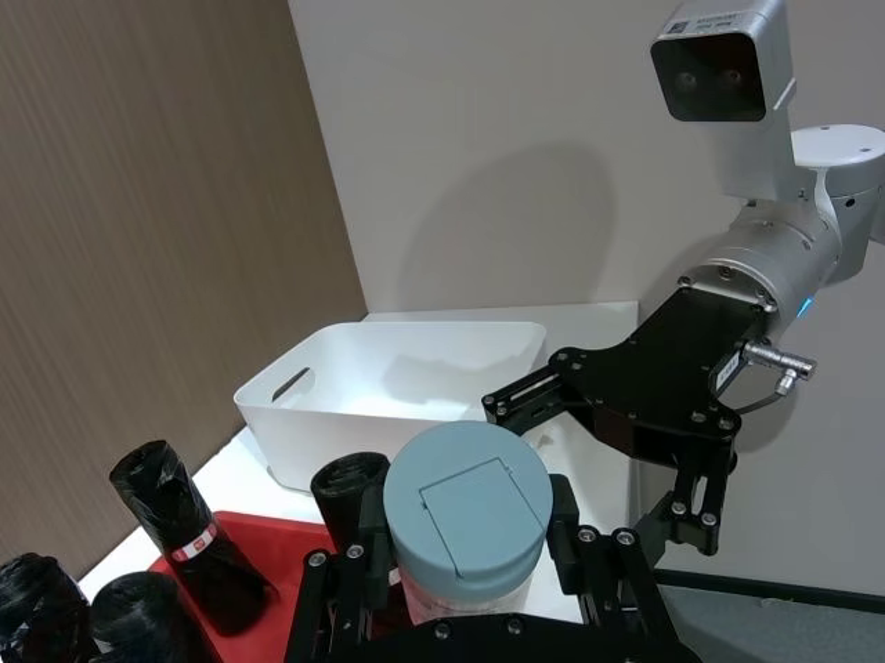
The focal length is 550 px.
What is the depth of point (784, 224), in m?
0.284
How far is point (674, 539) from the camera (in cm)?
19.1
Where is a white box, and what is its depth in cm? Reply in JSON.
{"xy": [364, 386], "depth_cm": 72.0}
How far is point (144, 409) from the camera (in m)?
0.593
